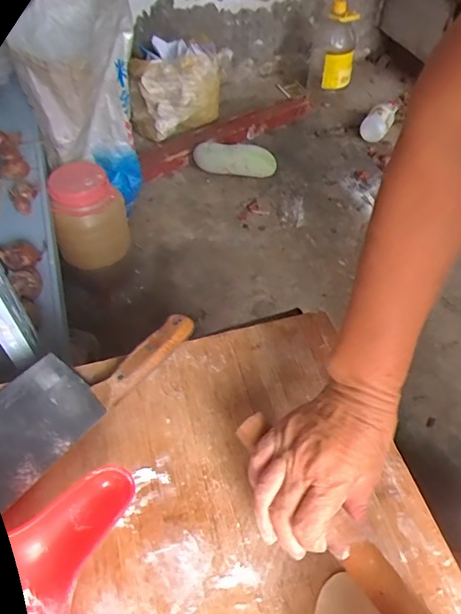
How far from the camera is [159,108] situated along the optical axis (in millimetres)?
1571

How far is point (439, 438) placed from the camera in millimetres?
966

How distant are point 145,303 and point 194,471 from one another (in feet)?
2.668

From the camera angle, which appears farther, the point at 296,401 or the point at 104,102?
the point at 104,102

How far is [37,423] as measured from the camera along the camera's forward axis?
43.5 centimetres

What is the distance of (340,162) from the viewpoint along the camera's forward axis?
1.634 meters

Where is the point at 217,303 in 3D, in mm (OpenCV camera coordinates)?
(-33, -8, 1183)

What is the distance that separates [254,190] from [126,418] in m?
1.165

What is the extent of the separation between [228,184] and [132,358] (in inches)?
44.80

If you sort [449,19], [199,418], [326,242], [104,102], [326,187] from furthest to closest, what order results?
1. [449,19]
2. [326,187]
3. [326,242]
4. [104,102]
5. [199,418]

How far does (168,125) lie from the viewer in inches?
63.08

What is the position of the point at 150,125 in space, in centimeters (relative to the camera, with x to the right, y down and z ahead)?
(-26.8, -60.8, 159.6)

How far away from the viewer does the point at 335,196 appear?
1515mm

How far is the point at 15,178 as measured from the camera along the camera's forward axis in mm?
984

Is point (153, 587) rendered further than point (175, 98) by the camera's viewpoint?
No

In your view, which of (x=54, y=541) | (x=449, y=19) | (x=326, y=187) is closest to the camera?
(x=54, y=541)

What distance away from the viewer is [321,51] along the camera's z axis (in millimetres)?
1875

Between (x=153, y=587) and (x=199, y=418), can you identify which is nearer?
(x=153, y=587)

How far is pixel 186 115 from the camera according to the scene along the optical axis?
5.387ft

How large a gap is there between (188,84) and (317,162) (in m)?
0.515

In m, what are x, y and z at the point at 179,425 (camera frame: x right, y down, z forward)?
(-0.047, 0.110, 0.440)

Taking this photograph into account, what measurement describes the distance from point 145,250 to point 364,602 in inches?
40.85

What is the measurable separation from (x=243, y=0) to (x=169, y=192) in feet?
3.133
